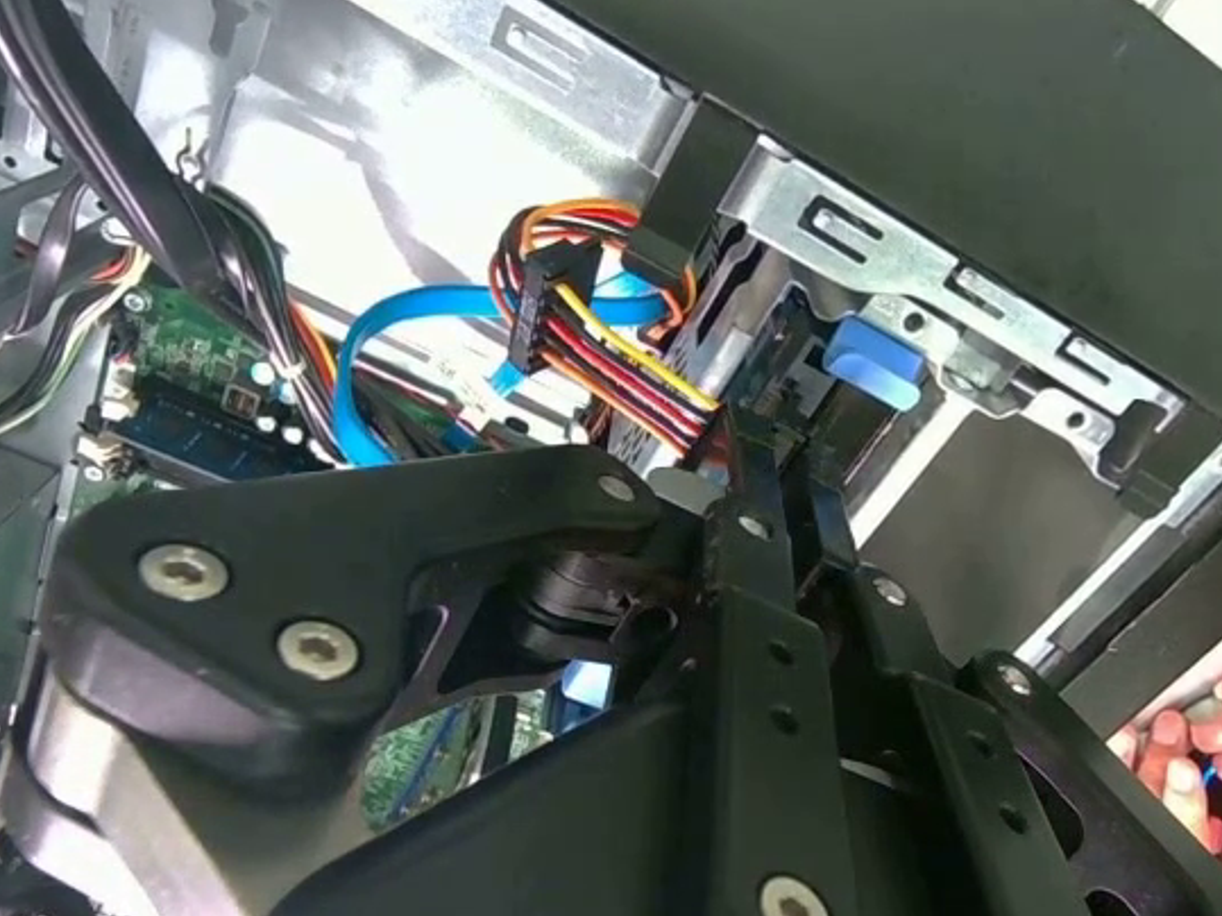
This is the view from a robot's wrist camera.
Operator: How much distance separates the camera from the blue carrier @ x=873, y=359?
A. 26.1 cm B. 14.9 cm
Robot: B
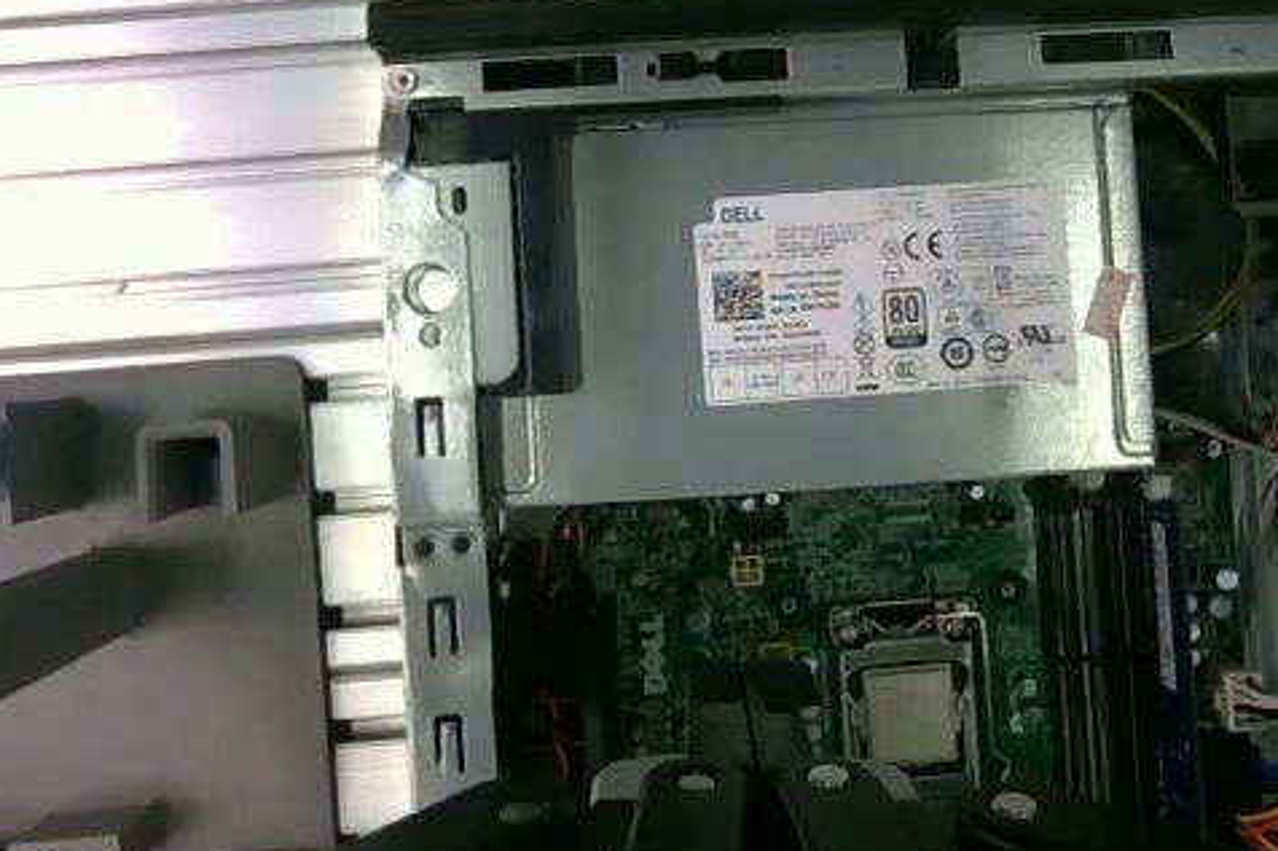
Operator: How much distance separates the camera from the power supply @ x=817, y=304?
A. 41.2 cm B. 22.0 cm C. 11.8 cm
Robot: B
